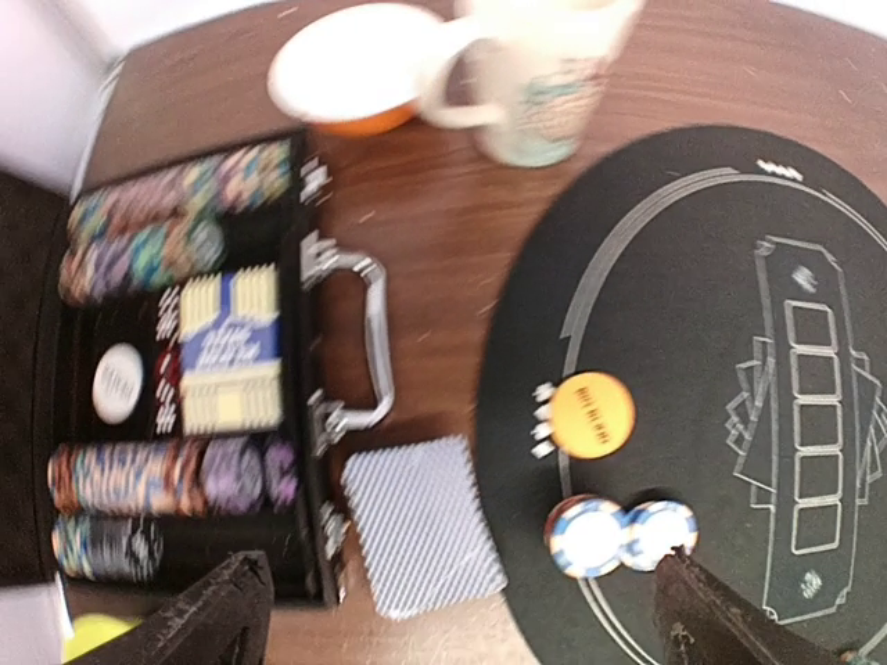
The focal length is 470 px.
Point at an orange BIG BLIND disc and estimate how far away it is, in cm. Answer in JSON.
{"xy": [592, 405], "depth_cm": 25.7}
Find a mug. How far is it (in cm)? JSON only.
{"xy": [541, 56], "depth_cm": 19.5}
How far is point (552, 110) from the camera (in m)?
0.24
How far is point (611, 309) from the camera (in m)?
0.28
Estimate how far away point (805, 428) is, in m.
0.25
